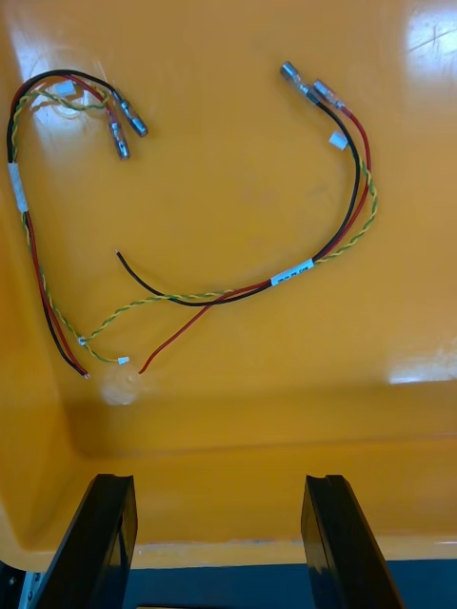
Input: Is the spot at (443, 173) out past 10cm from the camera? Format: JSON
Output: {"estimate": true}
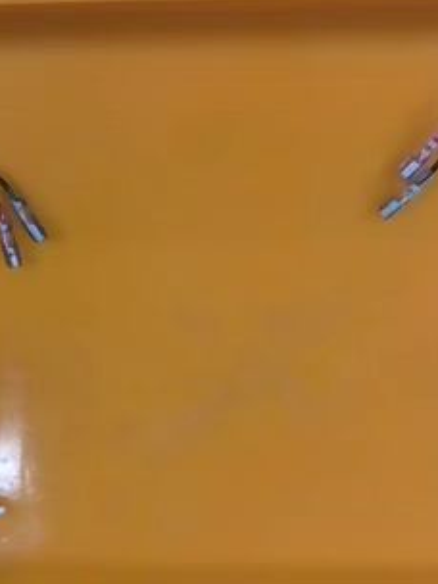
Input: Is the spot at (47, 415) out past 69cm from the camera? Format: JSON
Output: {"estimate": false}
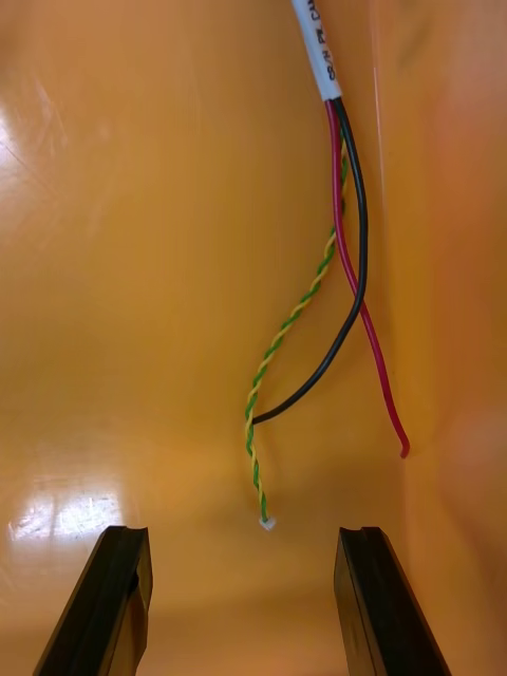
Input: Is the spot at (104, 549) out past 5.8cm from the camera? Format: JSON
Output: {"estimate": true}
